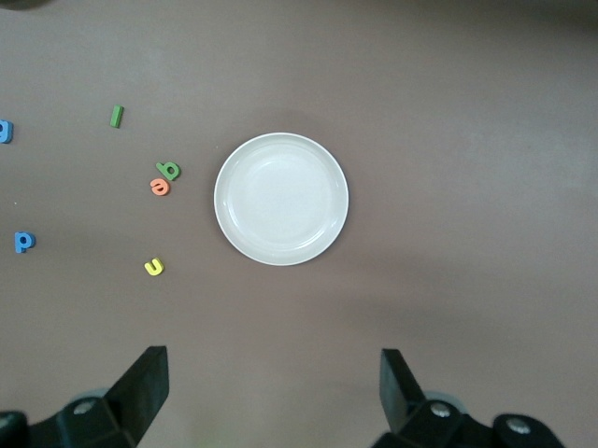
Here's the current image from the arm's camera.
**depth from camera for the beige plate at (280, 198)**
55.1 centimetres

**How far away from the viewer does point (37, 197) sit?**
55.3 centimetres

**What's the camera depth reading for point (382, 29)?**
51.3 centimetres

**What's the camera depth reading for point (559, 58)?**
52.4 centimetres

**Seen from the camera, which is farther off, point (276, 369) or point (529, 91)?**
Point (276, 369)

